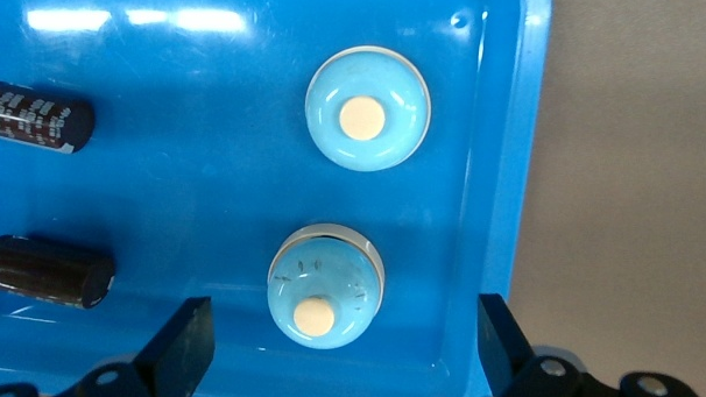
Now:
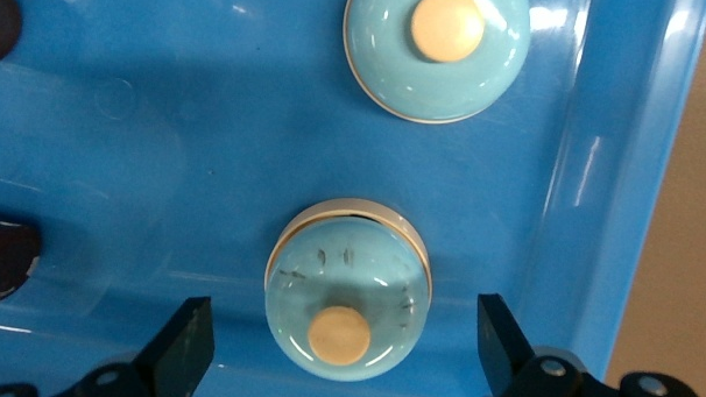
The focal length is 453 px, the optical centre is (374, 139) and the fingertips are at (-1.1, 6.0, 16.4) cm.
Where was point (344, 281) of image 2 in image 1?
[316, 281]
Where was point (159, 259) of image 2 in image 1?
[193, 274]
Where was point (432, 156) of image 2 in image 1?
[376, 190]
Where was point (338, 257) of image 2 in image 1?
[311, 266]
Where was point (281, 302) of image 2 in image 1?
[277, 297]
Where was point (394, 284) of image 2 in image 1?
[349, 281]
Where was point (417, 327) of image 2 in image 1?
[369, 309]
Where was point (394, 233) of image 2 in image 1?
[349, 246]
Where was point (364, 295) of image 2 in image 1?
[329, 289]
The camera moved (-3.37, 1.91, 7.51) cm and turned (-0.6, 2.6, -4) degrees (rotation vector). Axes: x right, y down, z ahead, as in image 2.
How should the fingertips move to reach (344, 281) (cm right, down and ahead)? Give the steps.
Same point in image 1: (316, 281)
Lens distortion: small
Corrected for the turn = (316, 281) rotated by (0.6, -2.6, 4) degrees = (286, 272)
Disparity in x = 286 − 344 = -58 px
Pixels from centre = 286 − 374 = -88 px
Depth = (focal length × move right − pixels from centre × move ahead) ÷ disparity = (453 × (-3.37) − (-88) × 7.51) ÷ (-58) = (-1526.61 − (-660.88)) ÷ (-58) = -865.73 ÷ (-58) = 14.9 cm
Right of the camera = (x − centre x) × depth ÷ focal length = (344 − 374) × 14.9 ÷ 453 = -1.0 cm
Down from the camera = (y − centre y) × depth ÷ focal length = (281 − 139) × 14.9 ÷ 453 = 4.7 cm
Offset = (right, down, depth) − fingertips = (-1.0, 4.7, 14.9) − (-1.1, 6.0, 16.4) = (0.1, -1.3, -1.5) cm
Between the fingers? maybe
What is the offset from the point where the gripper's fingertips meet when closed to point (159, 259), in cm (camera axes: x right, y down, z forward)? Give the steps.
Same point in image 1: (193, 274)
Lens distortion: small
Corrected for the turn = (193, 274) rotated by (0.6, -2.6, 4) degrees = (160, 258)
Disparity in x = 160 − 159 = 1 px, too small to triangulate
Depth by eye ≈ 18.6 cm
Right of the camera = (x − centre x) × depth ÷ focal length = (159 − 374) × 18.6 ÷ 453 = -8.8 cm
Down from the camera = (y − centre y) × depth ÷ focal length = (259 − 139) × 18.6 ÷ 453 = 4.9 cm
Offset = (right, down, depth) − fingertips = (-8.8, 4.9, 18.6) − (-1.1, 6.0, 16.4) = (-7.7, -1.1, 2.2) cm
Between the fingers? no
